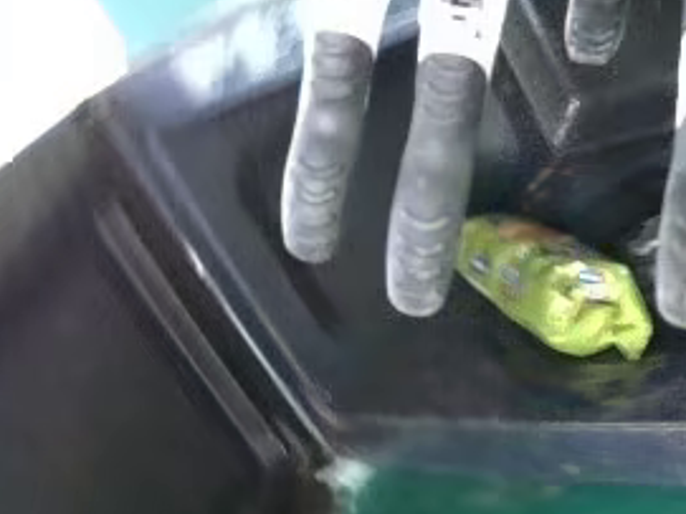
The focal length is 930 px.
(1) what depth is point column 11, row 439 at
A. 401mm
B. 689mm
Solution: A.
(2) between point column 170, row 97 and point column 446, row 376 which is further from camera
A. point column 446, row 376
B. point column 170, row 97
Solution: A.
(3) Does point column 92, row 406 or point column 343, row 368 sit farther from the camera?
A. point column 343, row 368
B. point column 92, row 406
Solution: A.
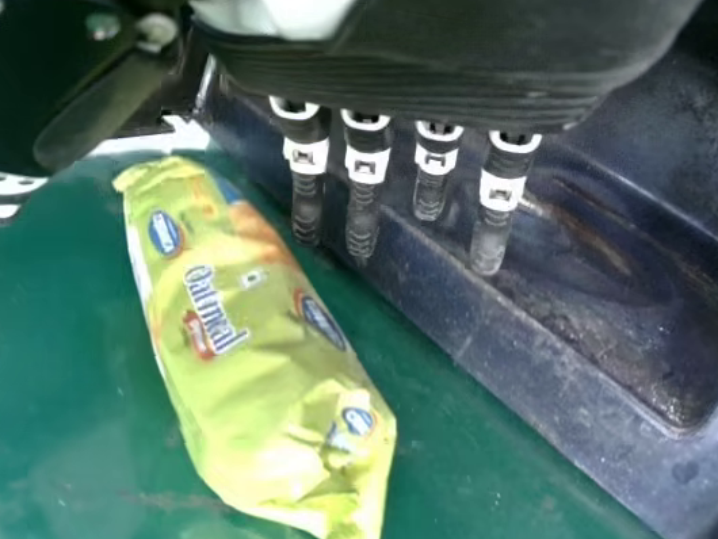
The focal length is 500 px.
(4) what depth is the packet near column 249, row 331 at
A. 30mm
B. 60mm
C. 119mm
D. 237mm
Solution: C.
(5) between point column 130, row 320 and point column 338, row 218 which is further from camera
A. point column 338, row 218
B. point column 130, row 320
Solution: A.
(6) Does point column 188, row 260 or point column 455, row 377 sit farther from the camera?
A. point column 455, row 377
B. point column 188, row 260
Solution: A.
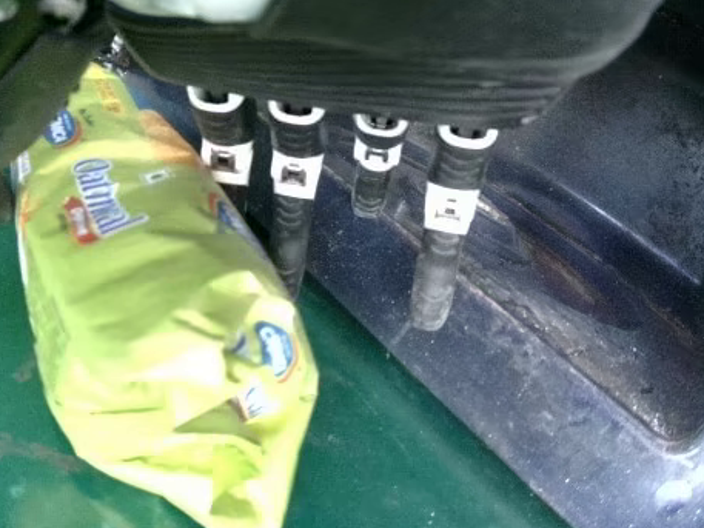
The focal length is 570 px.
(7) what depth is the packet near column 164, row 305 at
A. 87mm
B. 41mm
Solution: A.
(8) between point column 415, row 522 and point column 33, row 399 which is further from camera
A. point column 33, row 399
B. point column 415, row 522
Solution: B.
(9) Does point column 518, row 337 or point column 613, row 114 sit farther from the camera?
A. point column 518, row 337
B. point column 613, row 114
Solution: B.
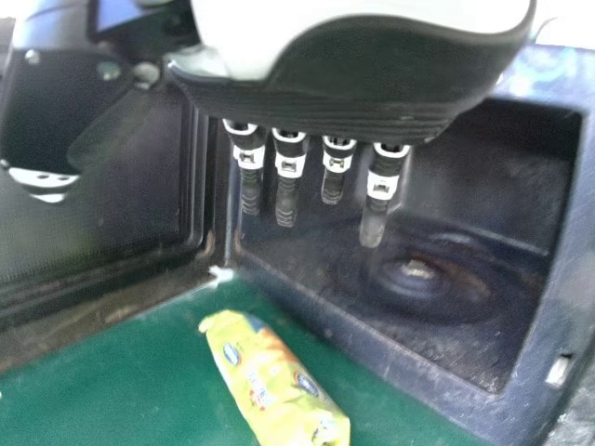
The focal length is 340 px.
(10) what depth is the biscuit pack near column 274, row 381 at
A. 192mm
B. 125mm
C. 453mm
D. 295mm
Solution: A.
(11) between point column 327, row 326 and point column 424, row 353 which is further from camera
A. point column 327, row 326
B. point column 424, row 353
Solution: A.
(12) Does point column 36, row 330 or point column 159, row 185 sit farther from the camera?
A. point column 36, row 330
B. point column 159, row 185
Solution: B.
